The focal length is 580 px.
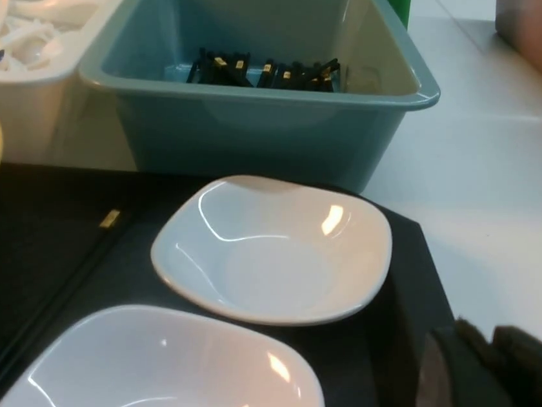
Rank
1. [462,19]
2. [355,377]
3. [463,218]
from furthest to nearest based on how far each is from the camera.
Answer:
[462,19]
[463,218]
[355,377]

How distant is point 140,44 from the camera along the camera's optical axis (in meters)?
0.489

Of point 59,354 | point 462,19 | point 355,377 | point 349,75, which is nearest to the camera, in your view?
point 59,354

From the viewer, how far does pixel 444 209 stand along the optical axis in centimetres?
43.0

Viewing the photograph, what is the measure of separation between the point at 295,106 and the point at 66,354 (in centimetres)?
19.5

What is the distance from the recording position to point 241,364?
26.4 cm

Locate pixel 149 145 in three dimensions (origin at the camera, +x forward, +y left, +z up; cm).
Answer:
(39.8, 8.3, 3.9)

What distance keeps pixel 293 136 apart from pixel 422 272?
128 mm

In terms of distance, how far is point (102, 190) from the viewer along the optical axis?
0.404 m

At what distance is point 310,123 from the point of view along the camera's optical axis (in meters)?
0.379

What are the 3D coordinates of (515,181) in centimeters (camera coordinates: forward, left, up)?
(47.3, -19.5, 1.7)

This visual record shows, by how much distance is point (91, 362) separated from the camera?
0.258 metres

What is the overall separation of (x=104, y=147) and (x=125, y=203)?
3.56 inches

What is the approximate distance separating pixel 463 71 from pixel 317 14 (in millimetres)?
188

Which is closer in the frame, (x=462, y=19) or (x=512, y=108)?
(x=512, y=108)

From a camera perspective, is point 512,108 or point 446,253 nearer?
point 446,253

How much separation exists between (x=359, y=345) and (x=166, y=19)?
0.407 meters

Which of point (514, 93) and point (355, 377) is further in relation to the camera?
point (514, 93)

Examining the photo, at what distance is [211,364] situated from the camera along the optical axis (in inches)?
10.50

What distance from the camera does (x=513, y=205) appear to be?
44.2 cm

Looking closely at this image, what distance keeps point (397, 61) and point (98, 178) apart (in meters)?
0.234

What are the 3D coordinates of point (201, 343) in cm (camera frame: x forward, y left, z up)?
(27.0, 3.2, -6.5)

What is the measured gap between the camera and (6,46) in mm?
472
